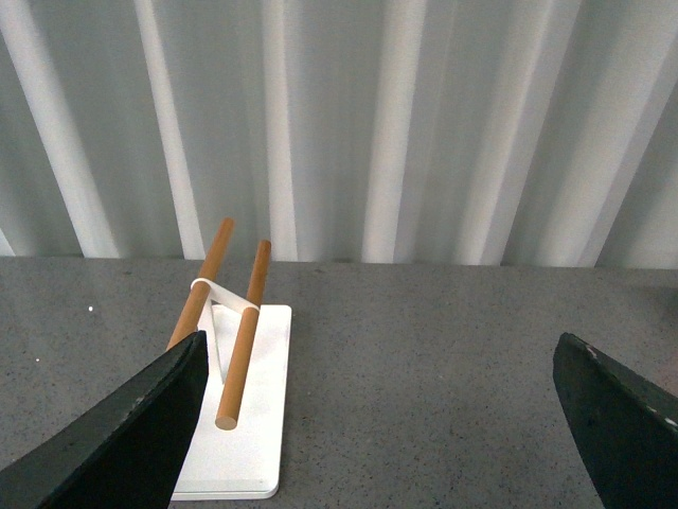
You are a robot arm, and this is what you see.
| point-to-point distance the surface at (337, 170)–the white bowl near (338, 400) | Not in frame |
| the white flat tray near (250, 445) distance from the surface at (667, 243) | 28.7 inches |
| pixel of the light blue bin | No light blue bin in view |
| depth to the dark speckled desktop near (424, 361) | 19.4 inches |
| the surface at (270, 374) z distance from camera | 18.1 inches |
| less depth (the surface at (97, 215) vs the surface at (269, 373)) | The surface at (269, 373) |
